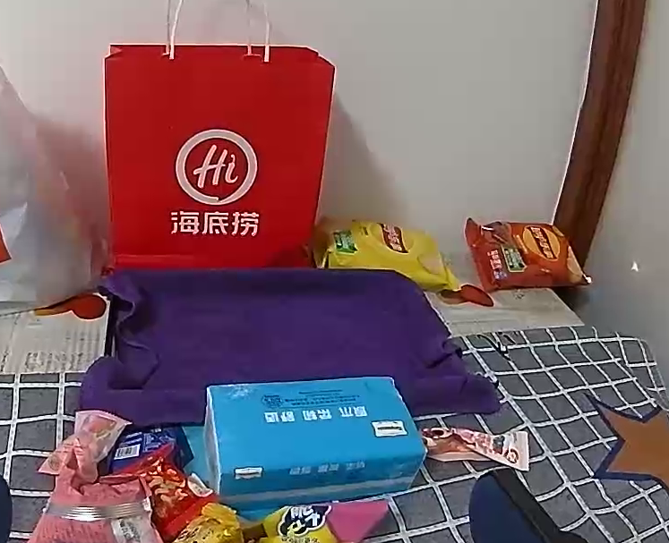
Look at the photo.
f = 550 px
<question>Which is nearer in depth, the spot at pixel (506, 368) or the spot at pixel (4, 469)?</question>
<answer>the spot at pixel (4, 469)</answer>
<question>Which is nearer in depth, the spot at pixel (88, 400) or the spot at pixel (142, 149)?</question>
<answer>the spot at pixel (88, 400)</answer>
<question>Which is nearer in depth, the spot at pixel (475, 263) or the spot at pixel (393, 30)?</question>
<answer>the spot at pixel (393, 30)</answer>
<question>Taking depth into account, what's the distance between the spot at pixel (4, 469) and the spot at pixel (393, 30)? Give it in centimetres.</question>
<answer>64.2 centimetres</answer>
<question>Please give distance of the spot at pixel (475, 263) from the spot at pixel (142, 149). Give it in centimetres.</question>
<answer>47.0 centimetres</answer>
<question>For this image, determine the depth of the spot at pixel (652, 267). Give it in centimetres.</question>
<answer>71.0 centimetres</answer>
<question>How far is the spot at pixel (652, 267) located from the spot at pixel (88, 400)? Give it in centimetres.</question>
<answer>74.1 centimetres</answer>
